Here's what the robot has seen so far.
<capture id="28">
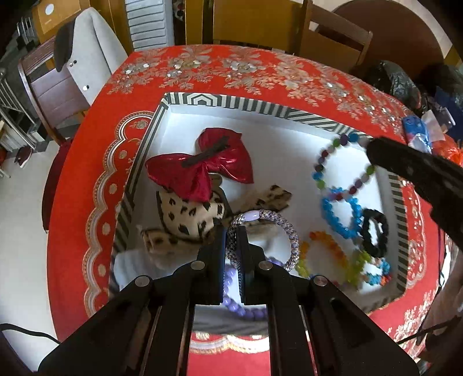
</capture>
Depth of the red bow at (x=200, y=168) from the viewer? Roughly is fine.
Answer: 14 centimeters.
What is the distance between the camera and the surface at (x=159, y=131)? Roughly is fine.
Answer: 18 centimeters.
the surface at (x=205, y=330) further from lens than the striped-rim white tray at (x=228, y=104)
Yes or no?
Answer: No.
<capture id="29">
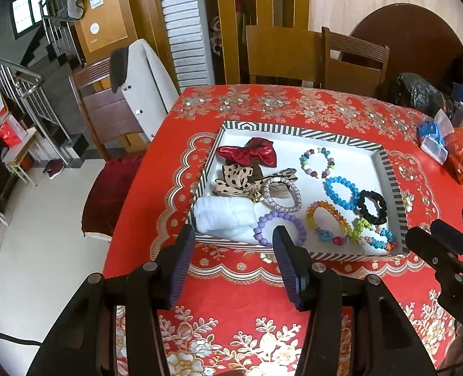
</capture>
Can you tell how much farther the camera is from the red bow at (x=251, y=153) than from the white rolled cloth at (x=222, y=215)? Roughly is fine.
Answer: 6 centimeters.
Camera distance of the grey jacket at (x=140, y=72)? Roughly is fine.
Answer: 60 centimeters.
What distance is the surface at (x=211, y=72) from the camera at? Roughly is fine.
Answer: 99 centimeters.
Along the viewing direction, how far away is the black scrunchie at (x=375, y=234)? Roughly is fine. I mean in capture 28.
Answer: 17 centimeters.
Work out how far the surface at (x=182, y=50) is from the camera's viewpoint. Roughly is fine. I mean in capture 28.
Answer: 29 centimeters.
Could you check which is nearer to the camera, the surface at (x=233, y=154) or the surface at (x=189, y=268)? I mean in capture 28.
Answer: The surface at (x=189, y=268).
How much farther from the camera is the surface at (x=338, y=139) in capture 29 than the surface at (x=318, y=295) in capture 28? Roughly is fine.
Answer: 27 centimeters.
